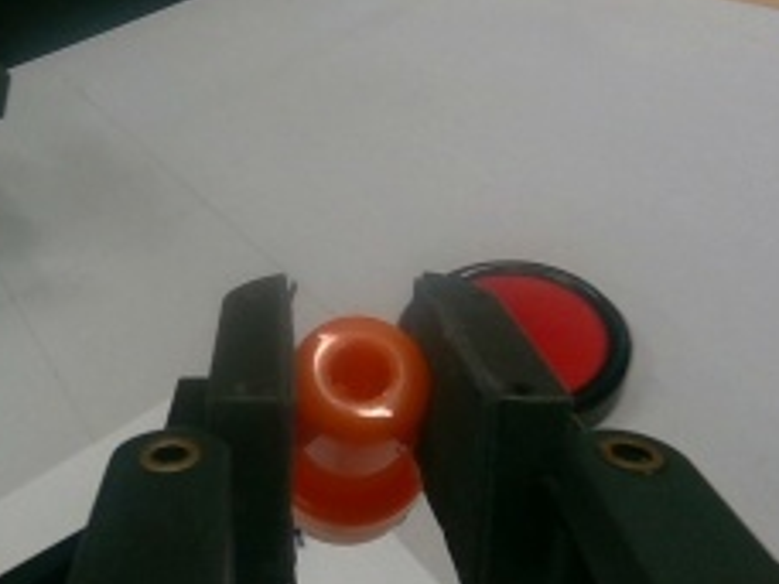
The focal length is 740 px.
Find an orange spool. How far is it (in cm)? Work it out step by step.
Pixel: (363, 373)
Edge pixels: (358, 542), (365, 320)
Apparent span = sqrt((365 - 358)^2 + (542 - 320)^2) = 222 px
Physical span: about 3.0 cm
Distance = focal length * physical span / apparent span = 740 * 3.0 / 222 = 10.0 cm
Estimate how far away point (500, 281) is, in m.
0.243
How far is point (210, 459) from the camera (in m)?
0.070
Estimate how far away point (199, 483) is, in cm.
6.7
